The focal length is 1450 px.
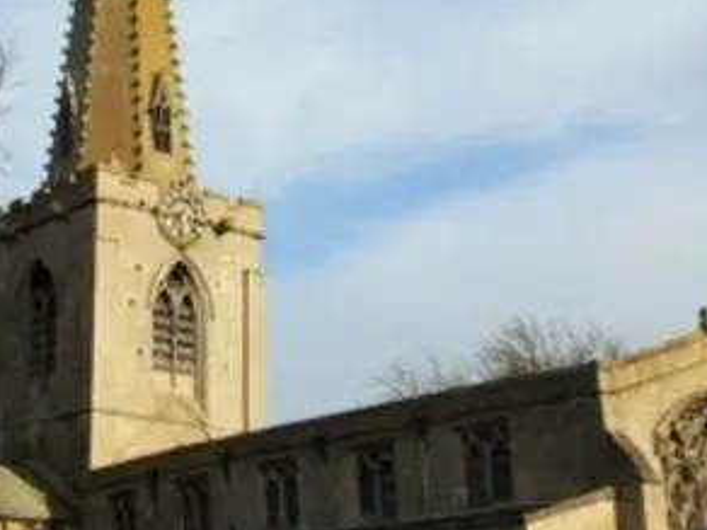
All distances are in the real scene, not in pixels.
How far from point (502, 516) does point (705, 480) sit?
5.68m

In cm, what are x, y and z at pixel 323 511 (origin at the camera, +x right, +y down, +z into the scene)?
(-65, 512, 3027)

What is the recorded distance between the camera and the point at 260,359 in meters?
41.2

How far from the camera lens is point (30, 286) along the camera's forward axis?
40.2m

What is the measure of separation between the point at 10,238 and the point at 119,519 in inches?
394

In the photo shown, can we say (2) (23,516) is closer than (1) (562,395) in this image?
No

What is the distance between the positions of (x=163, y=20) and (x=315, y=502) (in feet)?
56.6

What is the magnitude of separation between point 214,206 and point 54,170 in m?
4.78

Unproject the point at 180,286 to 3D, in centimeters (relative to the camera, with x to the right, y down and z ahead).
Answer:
(-481, 61, 3996)

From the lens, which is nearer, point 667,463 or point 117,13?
point 667,463

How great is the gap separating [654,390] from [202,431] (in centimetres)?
1543

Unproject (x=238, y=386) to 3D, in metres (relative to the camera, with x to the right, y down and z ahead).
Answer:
(-3.23, 3.39, 40.50)

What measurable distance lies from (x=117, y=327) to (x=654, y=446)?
16091mm

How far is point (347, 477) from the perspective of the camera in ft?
98.7

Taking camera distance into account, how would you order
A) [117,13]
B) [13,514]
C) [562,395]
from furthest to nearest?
1. [117,13]
2. [13,514]
3. [562,395]

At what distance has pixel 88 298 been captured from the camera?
37.6 meters

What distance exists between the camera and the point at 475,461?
91.6ft

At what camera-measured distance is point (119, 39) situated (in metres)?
41.1

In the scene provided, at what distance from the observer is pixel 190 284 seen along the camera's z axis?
40177 mm

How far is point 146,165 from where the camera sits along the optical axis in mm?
40012

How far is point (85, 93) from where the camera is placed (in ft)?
133

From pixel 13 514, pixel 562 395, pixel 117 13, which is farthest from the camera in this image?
pixel 117 13

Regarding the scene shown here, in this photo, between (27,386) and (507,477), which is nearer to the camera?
(507,477)
